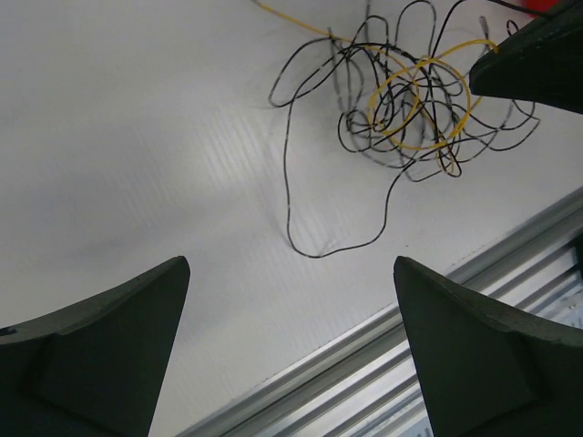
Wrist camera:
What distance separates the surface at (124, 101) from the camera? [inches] Its depth is about 9.2 inches.
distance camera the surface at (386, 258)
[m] Looks like 0.311 metres.
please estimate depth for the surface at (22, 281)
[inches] 9.2 inches from the camera.
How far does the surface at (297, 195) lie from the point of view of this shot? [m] That's 0.277 metres.
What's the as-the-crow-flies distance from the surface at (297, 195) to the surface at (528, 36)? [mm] Around 171 millimetres.
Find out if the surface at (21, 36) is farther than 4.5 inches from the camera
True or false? true
